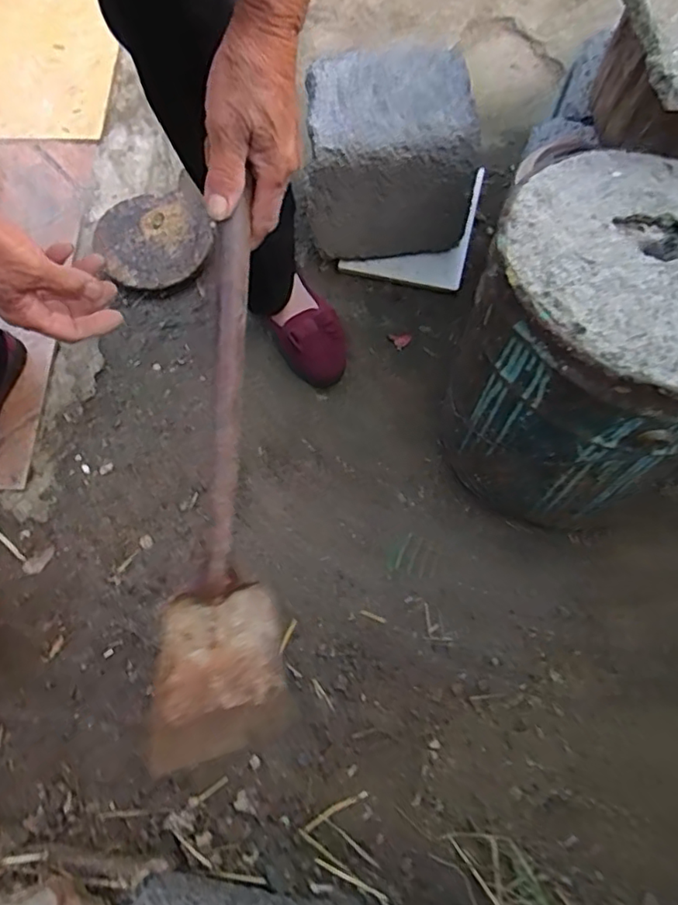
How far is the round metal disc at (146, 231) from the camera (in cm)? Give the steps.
Edges: (104, 270), (209, 218)
Real size ≈ 18.1 cm
Size in the image = √((209 − 104)² + (270 − 218)²) = 117 px
Focal length ≈ 580 px
Distance from the camera = focal length × real size / size in the image = 580 × 18.1 / 117 = 89.7 cm
